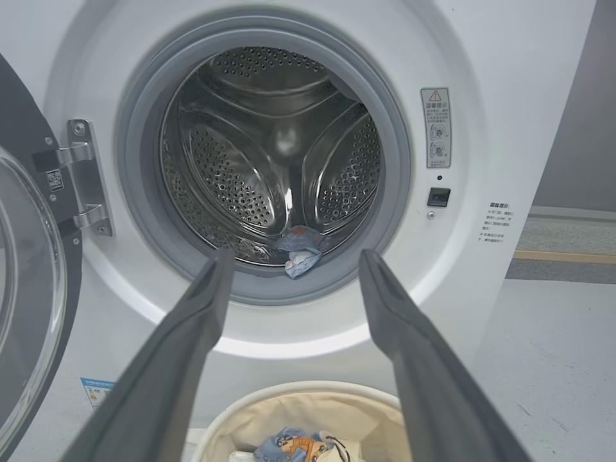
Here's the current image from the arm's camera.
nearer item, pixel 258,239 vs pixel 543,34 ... pixel 543,34
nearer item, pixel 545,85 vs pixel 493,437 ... pixel 493,437
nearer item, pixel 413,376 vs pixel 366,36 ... pixel 413,376
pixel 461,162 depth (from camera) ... 34.0 cm
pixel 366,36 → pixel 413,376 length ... 31.5 cm
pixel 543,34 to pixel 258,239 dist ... 41.8 cm
